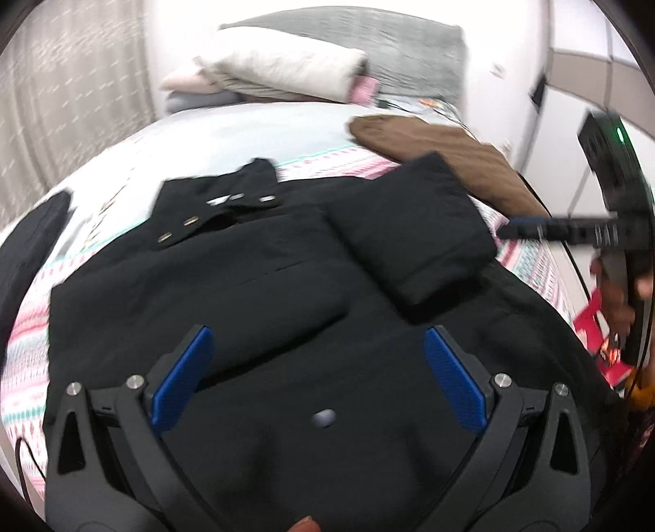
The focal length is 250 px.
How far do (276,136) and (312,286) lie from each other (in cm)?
59.3

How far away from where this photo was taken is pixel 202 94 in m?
1.099

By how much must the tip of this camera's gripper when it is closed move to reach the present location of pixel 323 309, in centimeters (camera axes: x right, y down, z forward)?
(0.4, 1.0, 9.6)

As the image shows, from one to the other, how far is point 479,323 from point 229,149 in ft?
2.225

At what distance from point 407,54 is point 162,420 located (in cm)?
173.7

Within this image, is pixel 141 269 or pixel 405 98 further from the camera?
pixel 405 98

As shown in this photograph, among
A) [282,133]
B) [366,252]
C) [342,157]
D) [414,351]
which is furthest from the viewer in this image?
[282,133]

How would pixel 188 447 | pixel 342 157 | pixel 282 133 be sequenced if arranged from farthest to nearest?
1. pixel 282 133
2. pixel 342 157
3. pixel 188 447

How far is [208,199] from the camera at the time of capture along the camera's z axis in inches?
13.88

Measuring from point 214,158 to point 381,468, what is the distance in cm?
68.4

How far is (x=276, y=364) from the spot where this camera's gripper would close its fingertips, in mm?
98

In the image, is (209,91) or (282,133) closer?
(282,133)

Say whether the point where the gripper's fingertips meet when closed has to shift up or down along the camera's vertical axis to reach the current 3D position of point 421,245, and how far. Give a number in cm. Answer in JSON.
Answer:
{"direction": "up", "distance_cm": 5.0}

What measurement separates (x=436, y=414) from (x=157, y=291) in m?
0.295

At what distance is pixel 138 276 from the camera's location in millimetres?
238

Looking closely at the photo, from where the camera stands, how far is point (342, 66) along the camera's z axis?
3.122 feet

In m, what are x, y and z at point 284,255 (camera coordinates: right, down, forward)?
(-0.038, -0.005, 0.272)

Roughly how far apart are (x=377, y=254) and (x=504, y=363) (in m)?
0.184

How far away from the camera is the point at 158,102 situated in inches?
62.36

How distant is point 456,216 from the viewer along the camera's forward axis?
255mm

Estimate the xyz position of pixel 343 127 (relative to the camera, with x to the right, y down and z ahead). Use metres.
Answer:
(0.078, -0.435, 0.742)

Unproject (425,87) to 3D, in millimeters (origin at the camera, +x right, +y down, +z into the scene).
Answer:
(640, -1041, 1152)

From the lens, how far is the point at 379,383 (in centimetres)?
19.1

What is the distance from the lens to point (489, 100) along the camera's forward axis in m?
1.138

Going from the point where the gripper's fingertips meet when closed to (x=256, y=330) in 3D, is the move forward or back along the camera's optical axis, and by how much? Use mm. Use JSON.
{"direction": "forward", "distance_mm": 75}

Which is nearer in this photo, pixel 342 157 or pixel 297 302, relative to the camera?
pixel 297 302

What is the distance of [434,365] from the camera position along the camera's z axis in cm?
9.7
